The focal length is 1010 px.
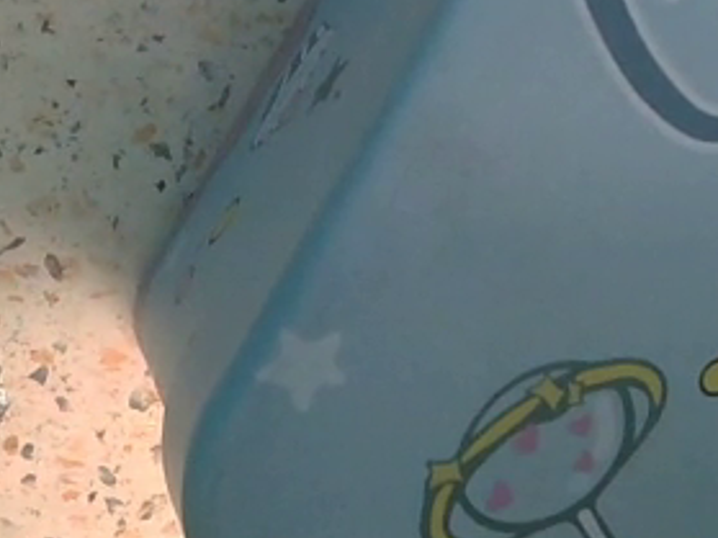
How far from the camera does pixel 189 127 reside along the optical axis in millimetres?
140

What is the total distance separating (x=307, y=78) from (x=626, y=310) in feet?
0.148

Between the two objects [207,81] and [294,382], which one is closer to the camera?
[294,382]

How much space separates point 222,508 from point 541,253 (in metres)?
0.030

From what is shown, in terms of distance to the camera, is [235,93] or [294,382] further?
[235,93]

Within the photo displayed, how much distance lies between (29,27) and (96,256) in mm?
32

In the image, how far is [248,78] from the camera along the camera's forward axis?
141 millimetres

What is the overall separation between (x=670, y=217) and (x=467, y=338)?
1.9cm

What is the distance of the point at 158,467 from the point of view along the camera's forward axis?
0.144 metres

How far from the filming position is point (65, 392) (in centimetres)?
13.9

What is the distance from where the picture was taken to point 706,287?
0.260 ft

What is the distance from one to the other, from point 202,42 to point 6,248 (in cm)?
3.8

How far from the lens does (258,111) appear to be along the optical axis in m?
0.125

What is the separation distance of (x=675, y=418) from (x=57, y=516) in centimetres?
9.3

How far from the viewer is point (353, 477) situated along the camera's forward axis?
75mm

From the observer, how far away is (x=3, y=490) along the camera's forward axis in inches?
5.46

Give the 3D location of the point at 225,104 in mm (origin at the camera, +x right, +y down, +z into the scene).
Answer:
(-19, -23, 141)

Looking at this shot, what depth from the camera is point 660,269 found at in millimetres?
78

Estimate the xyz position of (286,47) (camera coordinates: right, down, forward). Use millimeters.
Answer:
(-10, -30, 133)

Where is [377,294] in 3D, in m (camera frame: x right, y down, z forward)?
(0.001, 0.002, 0.072)
